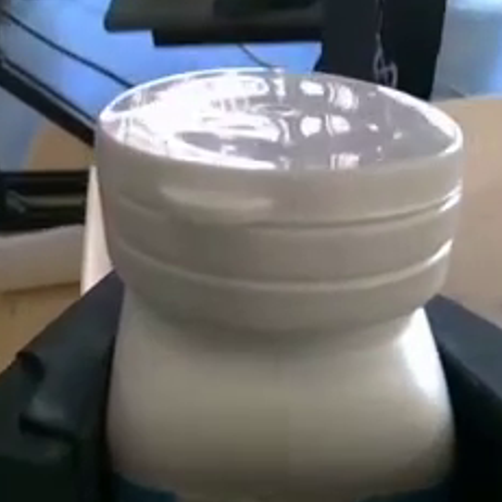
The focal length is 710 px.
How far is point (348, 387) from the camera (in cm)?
6.9
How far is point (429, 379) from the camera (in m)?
0.07
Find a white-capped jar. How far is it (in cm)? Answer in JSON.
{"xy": [279, 177], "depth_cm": 6.4}
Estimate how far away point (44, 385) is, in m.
0.07
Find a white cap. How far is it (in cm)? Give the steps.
Pixel: (235, 146)
Opposite edges: (96, 146), (461, 146)
Span in pixels = 461 - 96 = 365 px
Physical span ≈ 3.8 cm
Depth = focal length × physical span / span in pixels = 710 × 3.8 / 365 = 7.4 cm
